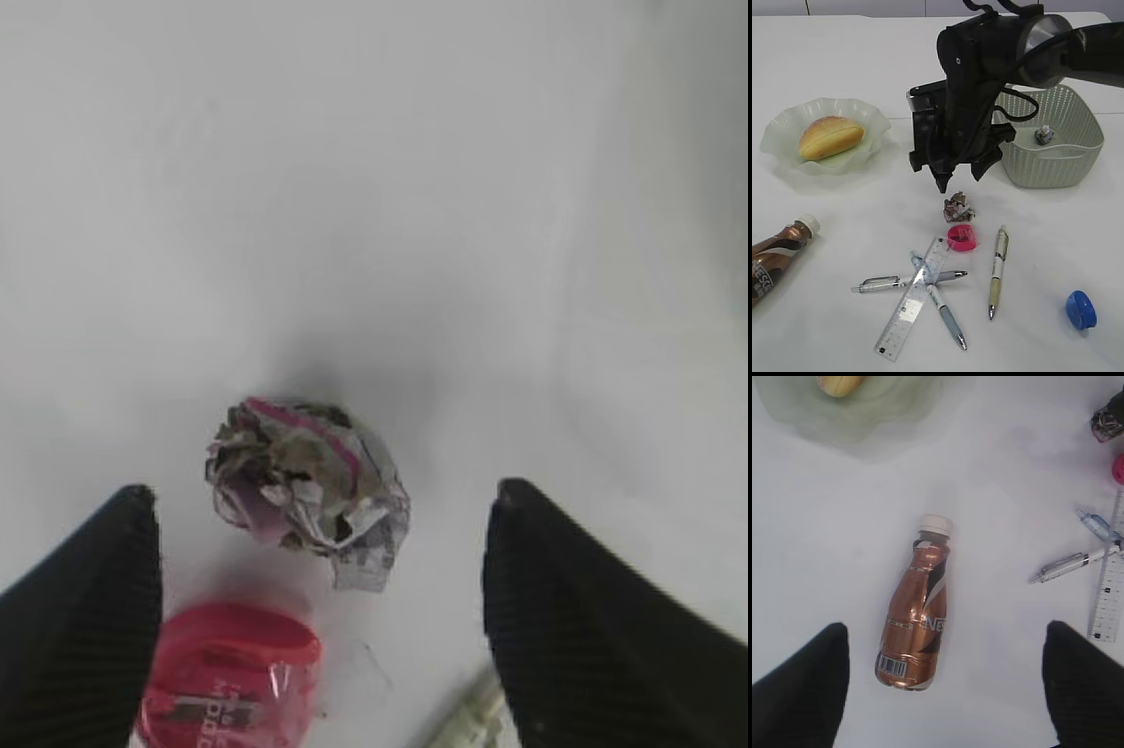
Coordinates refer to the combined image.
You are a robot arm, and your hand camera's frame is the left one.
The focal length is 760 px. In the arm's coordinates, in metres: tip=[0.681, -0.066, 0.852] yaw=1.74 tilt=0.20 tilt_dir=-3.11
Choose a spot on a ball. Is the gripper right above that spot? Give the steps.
Ball: at (310, 491)
Spot straight below the gripper: (312, 439)
Gap right in the image ~ -0.001 m
Gap up in the image ~ -0.012 m
Image right, in the arm's axes = (cos(yaw), sin(yaw)) = (cos(1.74), sin(1.74)) = (-0.168, 0.986)
Image up, in the arm's axes = (-sin(yaw), cos(yaw)) = (-0.986, -0.168)
Move = gap right * image right + gap up * image up = -0.001 * (-0.168, 0.986) + (-0.012) * (-0.986, -0.168) = (0.012, 0.001) m
New position = tip + move = (0.681, -0.066) + (0.012, 0.001) = (0.693, -0.065) m
Distance to move = sqrt(0.012**2 + 0.001**2) = 0.012 m
Lined up (within 0.02 m)? 0.012 < 0.02, so yes
